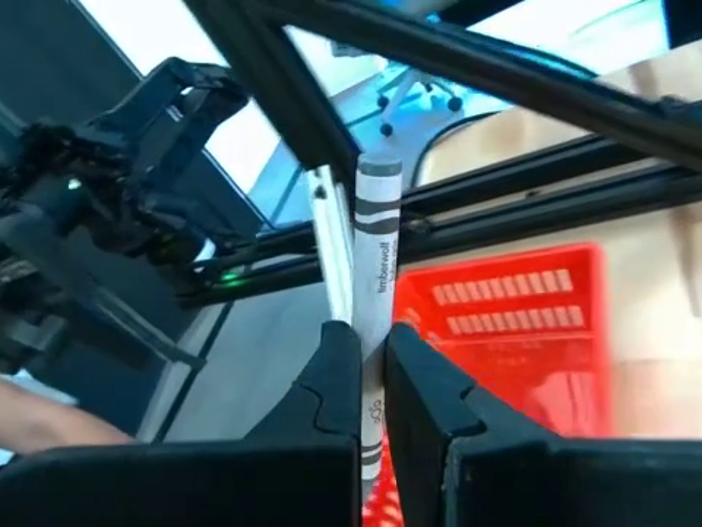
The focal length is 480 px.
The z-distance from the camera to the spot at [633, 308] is 26.1 cm.
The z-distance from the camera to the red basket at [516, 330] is 27.6 cm.
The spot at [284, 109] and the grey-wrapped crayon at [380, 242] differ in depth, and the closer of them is the grey-wrapped crayon at [380, 242].
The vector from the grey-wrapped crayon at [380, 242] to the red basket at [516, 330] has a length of 20.9 cm.
